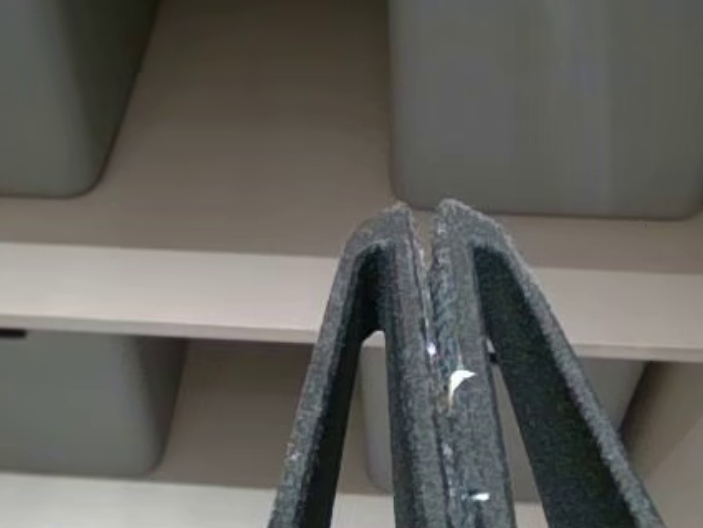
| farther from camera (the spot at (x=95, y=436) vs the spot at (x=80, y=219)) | The spot at (x=95, y=436) |
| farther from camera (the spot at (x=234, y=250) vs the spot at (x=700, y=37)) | The spot at (x=234, y=250) |
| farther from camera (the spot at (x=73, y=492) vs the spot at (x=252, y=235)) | The spot at (x=73, y=492) |
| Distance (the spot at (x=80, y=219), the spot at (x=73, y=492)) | 40.9cm |
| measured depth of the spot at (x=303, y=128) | 85.1cm |
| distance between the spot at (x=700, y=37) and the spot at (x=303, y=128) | 32.4cm |
